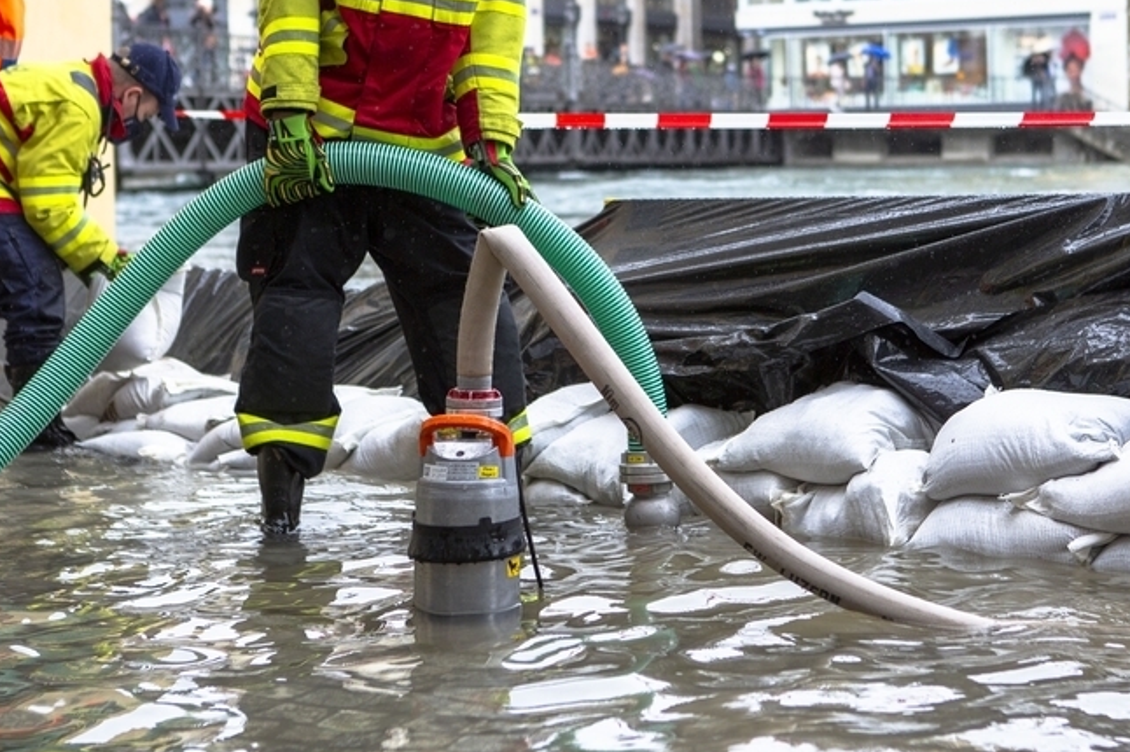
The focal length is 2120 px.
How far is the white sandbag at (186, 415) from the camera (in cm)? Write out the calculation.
Edge pixels: (137, 424), (234, 405)
Real size ≈ 27.4 cm
Size in pixels = √((234 − 137)² + (424 − 405)²) = 99 px
Depth = focal length × real size / size in pixels = 2120 × 27.4 / 99 = 586.7 cm
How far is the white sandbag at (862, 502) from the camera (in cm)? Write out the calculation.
Edge pixels: (779, 526), (935, 502)
Real size ≈ 32.4 cm
Size in pixels = √((935 − 779)² + (526 − 502)²) = 158 px
Depth = focal length × real size / size in pixels = 2120 × 32.4 / 158 = 434.7 cm
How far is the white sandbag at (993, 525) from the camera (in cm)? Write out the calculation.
Edge pixels: (924, 520), (1078, 537)
Real size ≈ 30.4 cm
Size in pixels = √((1078 − 924)² + (537 − 520)²) = 155 px
Depth = focal length × real size / size in pixels = 2120 × 30.4 / 155 = 415.8 cm
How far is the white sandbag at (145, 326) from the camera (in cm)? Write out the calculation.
Edge pixels: (102, 276), (102, 371)
Real size ≈ 29.7 cm
Size in pixels = 371 − 276 = 95 px
Depth = focal length × real size / size in pixels = 2120 × 29.7 / 95 = 662.8 cm
